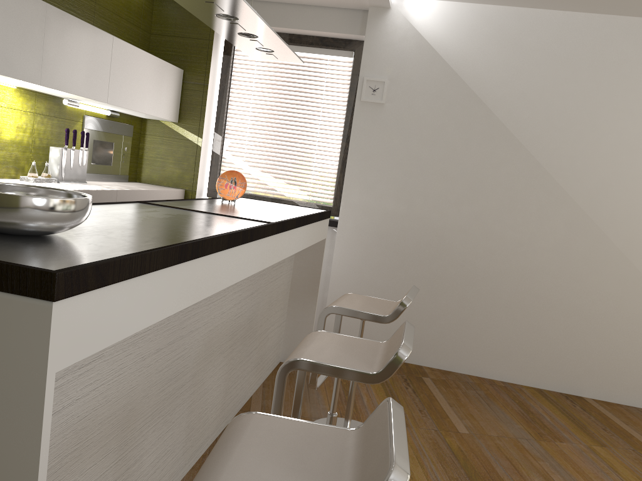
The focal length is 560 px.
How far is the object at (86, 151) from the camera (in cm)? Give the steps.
Opposite edges: (87, 132), (85, 165)
Physical size ≈ 22.6 cm
Apparent size = √((87 - 85)² + (165 - 132)²) = 33 px
Distance from the camera = focal length × physical size / apparent size = 560 × 22.6 / 33 = 383.5 cm
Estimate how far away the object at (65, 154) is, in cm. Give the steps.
Opposite edges: (67, 128), (61, 180)
Physical size ≈ 33.7 cm
Apparent size = √((67 - 61)² + (180 - 128)²) = 52 px
Distance from the camera = focal length × physical size / apparent size = 560 × 33.7 / 52 = 362.9 cm
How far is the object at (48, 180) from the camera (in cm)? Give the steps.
Opposite edges: (36, 179), (57, 180)
Physical size ≈ 13.4 cm
Apparent size = √((57 - 36)² + (180 - 179)²) = 21 px
Distance from the camera = focal length × physical size / apparent size = 560 × 13.4 / 21 = 357.3 cm
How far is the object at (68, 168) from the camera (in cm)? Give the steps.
Opposite edges: (48, 164), (87, 164)
Physical size ≈ 25.7 cm
Apparent size = 87 - 48 = 39 px
Distance from the camera = focal length × physical size / apparent size = 560 × 25.7 / 39 = 369.0 cm
